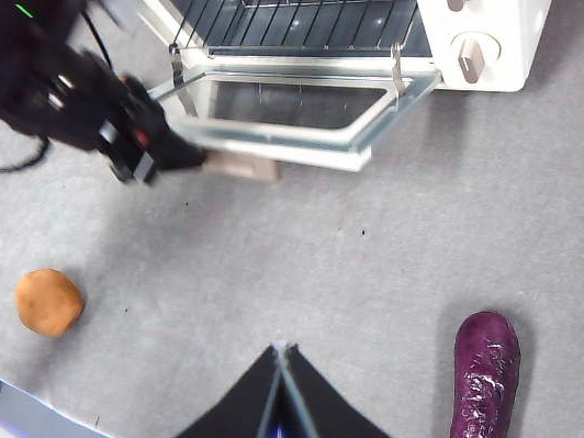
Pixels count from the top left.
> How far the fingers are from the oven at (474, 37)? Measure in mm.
around 332 millimeters
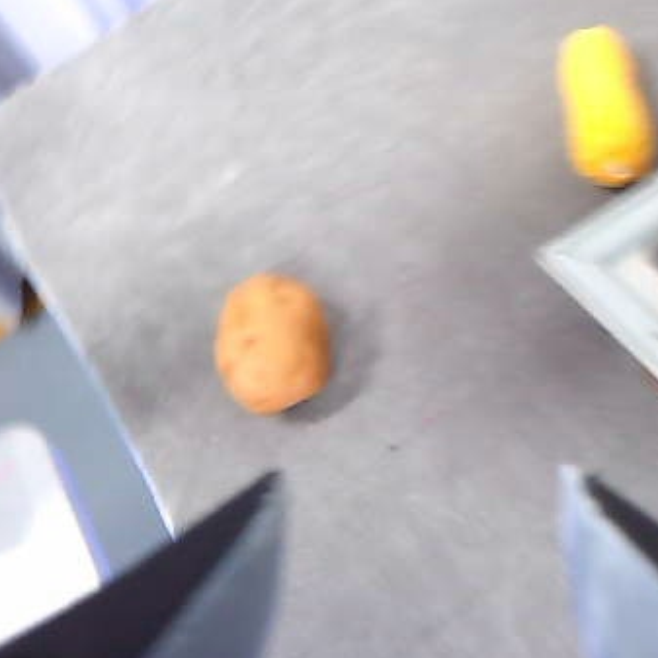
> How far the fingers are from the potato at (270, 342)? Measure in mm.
around 359 millimeters
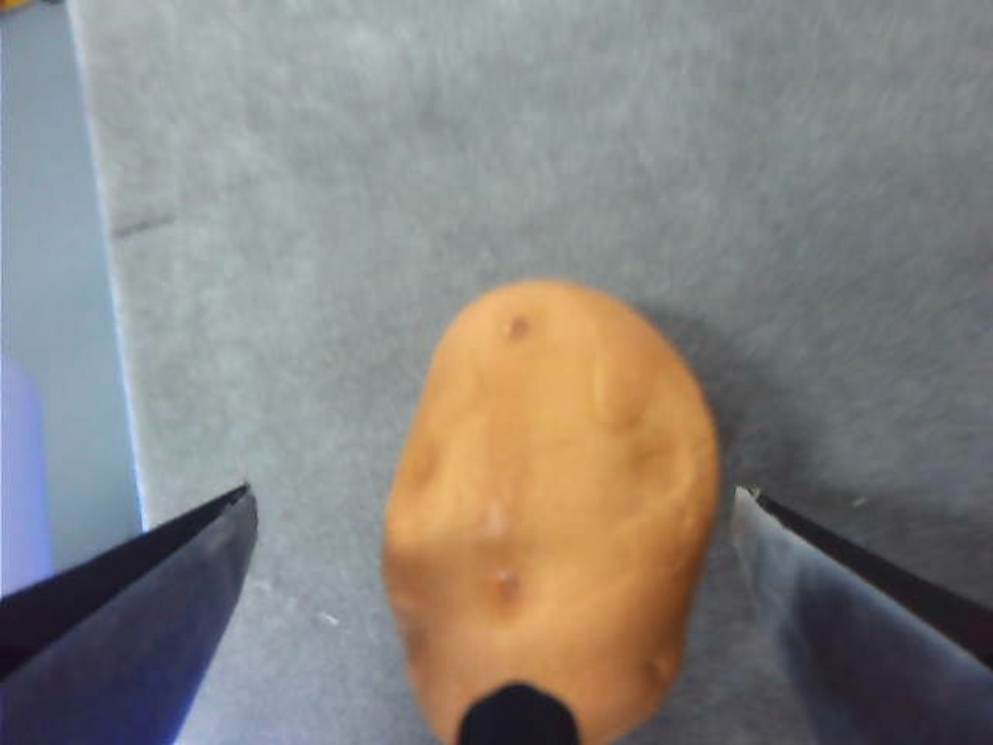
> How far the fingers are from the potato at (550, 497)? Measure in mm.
around 19 millimeters
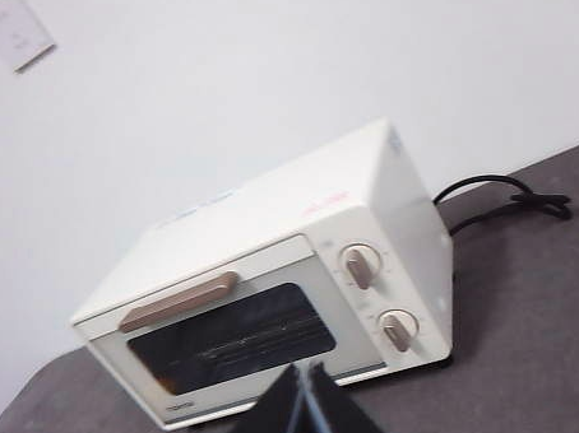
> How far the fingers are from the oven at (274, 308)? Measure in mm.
around 423 millimeters
